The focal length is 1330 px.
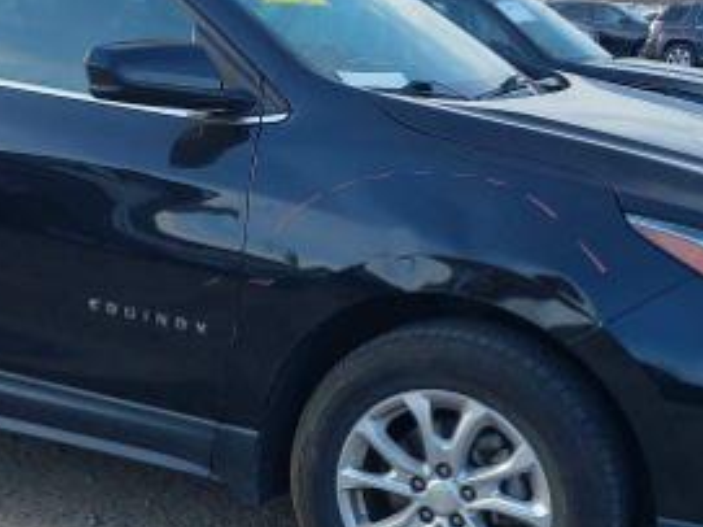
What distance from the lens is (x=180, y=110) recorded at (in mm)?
3432

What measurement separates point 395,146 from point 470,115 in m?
0.23

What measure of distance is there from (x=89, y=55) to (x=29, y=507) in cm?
145

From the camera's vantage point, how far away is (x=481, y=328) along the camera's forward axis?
3.23m

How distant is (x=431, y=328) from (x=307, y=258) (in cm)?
35

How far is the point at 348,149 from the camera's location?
331 centimetres

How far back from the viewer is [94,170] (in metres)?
3.48

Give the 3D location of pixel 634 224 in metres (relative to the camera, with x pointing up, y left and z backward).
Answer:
(0.09, -0.65, -3.13)

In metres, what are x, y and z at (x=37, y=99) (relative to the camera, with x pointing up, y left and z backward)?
(0.44, 0.85, -3.58)

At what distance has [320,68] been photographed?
11.4 feet

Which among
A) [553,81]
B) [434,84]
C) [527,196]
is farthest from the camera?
[553,81]

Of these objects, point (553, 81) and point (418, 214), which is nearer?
point (418, 214)

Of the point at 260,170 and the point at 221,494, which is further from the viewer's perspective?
the point at 221,494

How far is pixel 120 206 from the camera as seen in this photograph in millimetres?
3455

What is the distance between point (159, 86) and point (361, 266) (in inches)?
26.7

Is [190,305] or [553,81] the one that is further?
[553,81]

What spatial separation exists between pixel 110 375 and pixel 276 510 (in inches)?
33.4

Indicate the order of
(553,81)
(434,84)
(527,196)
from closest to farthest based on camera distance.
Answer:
1. (527,196)
2. (434,84)
3. (553,81)

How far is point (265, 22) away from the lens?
3527 mm

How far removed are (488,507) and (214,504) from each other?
117 cm

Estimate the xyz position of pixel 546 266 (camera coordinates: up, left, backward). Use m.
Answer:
(-0.01, -0.45, -3.11)

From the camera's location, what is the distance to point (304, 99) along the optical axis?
336 cm

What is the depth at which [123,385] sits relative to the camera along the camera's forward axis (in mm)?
3560
